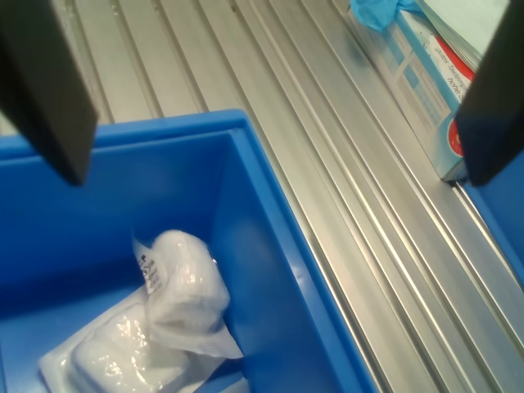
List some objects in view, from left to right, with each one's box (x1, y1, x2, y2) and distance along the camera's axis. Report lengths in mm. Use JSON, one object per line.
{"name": "blue plastic bin", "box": [0, 111, 374, 393], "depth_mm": 294}
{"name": "white plastic-wrapped package", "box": [40, 287, 223, 393], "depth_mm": 268}
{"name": "white plastic-wrapped package", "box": [134, 231, 242, 359], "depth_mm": 277}
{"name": "blue plastic bin", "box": [465, 151, 524, 287], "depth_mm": 428}

